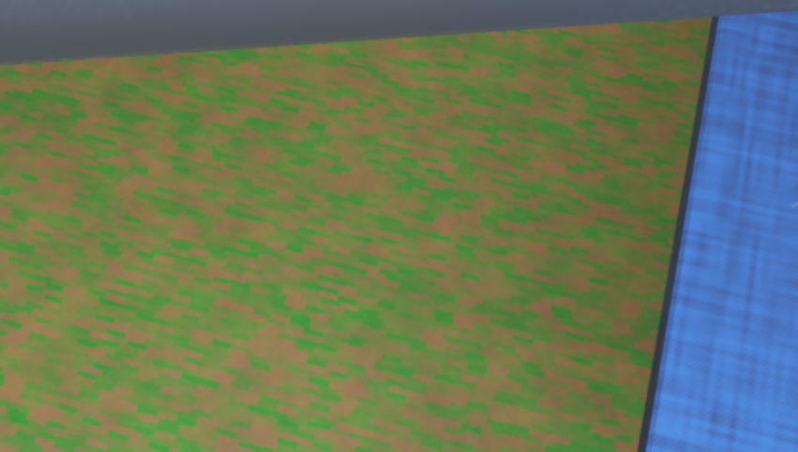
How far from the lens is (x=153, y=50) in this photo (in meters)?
0.201

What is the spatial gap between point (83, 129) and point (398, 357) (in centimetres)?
63.6

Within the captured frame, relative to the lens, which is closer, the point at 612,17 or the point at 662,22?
the point at 612,17

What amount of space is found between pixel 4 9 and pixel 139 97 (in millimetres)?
1541

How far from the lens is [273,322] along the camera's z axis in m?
1.491

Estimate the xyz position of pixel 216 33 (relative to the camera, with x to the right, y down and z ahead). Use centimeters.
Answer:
(-3.3, -3.5, 19.0)

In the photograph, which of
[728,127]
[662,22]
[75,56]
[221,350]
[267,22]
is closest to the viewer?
[267,22]

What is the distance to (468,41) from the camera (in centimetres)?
175.0

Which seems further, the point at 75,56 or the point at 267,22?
the point at 75,56

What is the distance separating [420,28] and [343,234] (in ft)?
4.559

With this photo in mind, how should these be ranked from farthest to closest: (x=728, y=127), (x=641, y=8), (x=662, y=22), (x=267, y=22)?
(x=662, y=22), (x=728, y=127), (x=267, y=22), (x=641, y=8)

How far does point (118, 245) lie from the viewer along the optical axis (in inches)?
61.21

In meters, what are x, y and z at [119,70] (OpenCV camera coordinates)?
(-0.460, -0.257, 1.721)

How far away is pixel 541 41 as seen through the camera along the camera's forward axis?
1.749 metres

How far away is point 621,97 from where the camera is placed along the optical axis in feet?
5.547

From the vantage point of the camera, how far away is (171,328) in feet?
4.877

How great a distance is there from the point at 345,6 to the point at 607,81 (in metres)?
1.586

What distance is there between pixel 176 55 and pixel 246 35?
1.605 metres

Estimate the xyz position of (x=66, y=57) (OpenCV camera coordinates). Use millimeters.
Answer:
(-68, -34, 214)

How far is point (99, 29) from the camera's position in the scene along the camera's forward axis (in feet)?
0.645

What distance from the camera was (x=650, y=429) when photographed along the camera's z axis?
1.455 ft

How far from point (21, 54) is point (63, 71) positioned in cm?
159.6

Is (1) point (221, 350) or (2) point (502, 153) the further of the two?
(2) point (502, 153)
